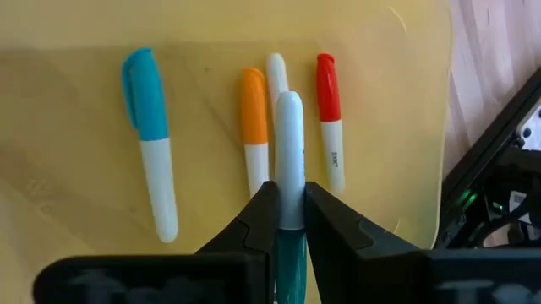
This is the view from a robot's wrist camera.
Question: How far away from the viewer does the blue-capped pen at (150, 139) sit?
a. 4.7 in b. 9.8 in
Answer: a. 4.7 in

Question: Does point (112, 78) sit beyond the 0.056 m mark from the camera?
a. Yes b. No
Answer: a. Yes

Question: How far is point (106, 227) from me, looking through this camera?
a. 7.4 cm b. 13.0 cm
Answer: b. 13.0 cm

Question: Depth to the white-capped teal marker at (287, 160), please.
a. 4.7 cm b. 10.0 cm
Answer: b. 10.0 cm

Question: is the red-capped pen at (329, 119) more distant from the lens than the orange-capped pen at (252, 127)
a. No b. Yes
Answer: b. Yes

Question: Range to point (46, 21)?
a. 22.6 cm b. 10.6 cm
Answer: b. 10.6 cm

